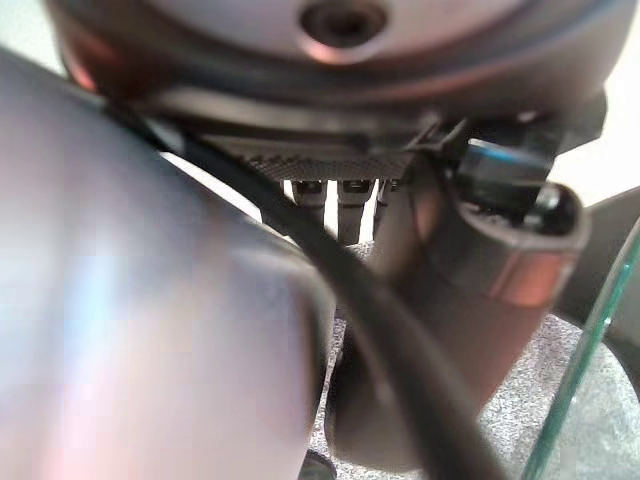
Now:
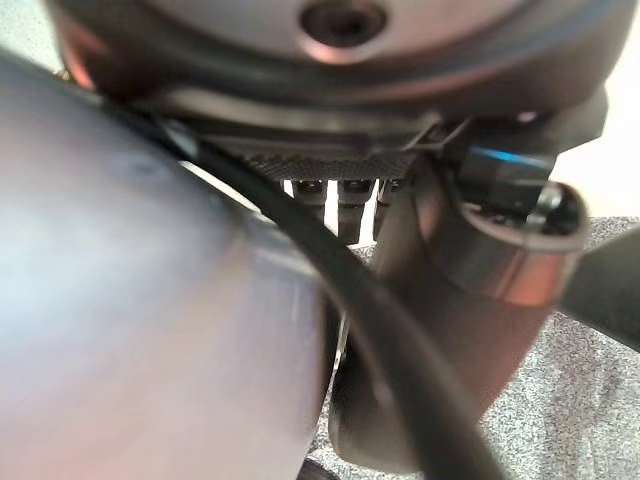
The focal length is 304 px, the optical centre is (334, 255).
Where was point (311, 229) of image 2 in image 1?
on the gripper
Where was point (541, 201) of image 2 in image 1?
on the gripper
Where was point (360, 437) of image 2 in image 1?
on the gripper
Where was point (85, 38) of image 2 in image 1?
on the gripper
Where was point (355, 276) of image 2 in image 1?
on the gripper
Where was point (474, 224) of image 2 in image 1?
on the gripper
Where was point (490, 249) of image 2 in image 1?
on the gripper
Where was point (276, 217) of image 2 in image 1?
on the gripper
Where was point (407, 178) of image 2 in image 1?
on the gripper
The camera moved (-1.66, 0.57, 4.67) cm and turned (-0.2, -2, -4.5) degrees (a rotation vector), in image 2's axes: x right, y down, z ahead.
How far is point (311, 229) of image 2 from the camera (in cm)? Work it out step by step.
Match in image 1: it moves with the camera, so can't triangulate
Depth: about 6.2 cm
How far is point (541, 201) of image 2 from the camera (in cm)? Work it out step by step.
Match in image 1: it moves with the camera, so can't triangulate
Depth: about 5.8 cm
